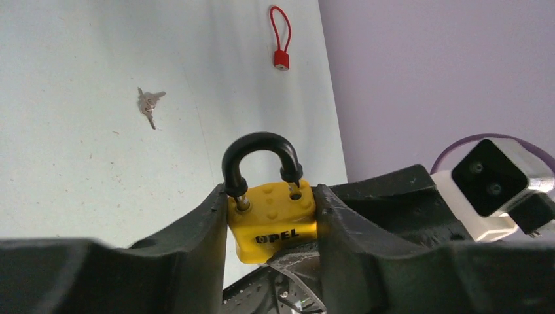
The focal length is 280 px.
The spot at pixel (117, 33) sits 33.5 cm from the camera.
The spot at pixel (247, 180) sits 47.4 cm from the camera.
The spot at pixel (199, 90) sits 41.7 cm from the camera.
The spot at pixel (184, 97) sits 39.7 cm from the camera.
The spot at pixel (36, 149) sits 26.6 cm from the camera.
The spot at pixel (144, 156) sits 34.6 cm from the camera.
